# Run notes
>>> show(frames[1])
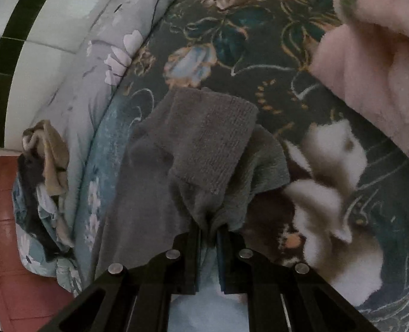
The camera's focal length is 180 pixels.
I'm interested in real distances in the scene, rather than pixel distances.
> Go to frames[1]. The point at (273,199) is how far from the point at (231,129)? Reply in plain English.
About 56 millimeters apart.
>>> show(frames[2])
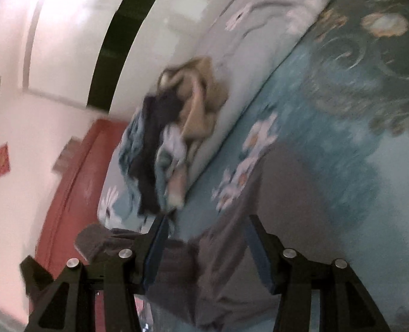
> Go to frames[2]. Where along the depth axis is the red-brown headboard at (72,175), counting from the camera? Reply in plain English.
Close to 998 millimeters.
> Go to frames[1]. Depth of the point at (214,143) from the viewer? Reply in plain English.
The point at (214,143) sits about 97 millimeters away.
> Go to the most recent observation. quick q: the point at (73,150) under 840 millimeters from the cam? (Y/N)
N.
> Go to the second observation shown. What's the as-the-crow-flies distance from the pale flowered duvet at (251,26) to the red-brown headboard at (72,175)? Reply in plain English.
About 1263 millimeters.
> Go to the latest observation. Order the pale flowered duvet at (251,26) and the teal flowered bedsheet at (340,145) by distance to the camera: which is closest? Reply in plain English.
Closer: the teal flowered bedsheet
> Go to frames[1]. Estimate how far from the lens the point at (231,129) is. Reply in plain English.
The depth is 96 millimeters.
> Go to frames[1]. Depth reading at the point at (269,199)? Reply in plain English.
The camera is 116 millimeters from the point at (269,199).
